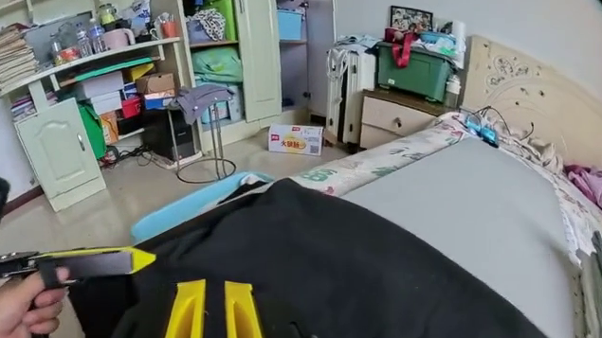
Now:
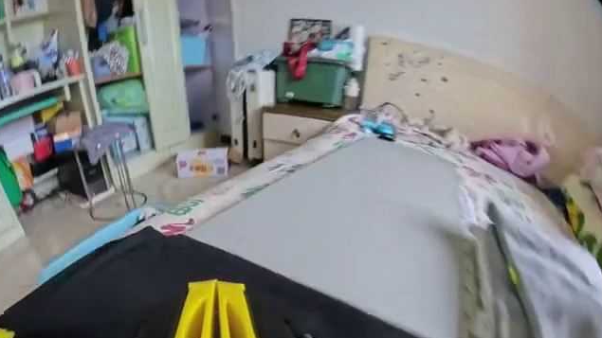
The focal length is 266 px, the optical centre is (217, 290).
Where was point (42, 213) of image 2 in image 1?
[124, 170]
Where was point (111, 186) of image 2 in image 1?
[199, 150]
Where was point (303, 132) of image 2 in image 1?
[405, 122]
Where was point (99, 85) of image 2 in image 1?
[194, 49]
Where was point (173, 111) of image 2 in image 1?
[266, 83]
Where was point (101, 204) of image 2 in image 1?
[189, 168]
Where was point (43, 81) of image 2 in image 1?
[136, 40]
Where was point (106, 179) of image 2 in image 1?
[195, 143]
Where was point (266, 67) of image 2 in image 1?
[368, 51]
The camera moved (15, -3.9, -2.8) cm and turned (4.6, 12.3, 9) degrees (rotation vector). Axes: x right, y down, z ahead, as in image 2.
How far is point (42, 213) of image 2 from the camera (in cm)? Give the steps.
Match in image 1: (124, 170)
Lens distortion: too large to triangulate
Estimated depth ≈ 212.9 cm
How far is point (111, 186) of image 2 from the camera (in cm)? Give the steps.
Match in image 1: (199, 150)
Lens distortion: too large to triangulate
Estimated depth ≈ 218.2 cm
